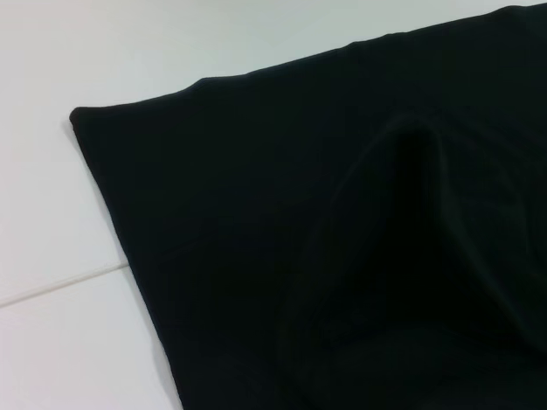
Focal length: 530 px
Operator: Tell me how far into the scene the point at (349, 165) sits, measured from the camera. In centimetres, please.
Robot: Roughly 35.4 cm.
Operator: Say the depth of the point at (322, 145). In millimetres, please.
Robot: About 370 mm.
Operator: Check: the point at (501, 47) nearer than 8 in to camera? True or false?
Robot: false
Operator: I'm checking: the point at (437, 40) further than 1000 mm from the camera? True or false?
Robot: false
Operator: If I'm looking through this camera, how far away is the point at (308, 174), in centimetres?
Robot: 34.8 cm from the camera.
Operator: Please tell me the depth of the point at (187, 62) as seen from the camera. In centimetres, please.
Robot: Depth: 45.7 cm.
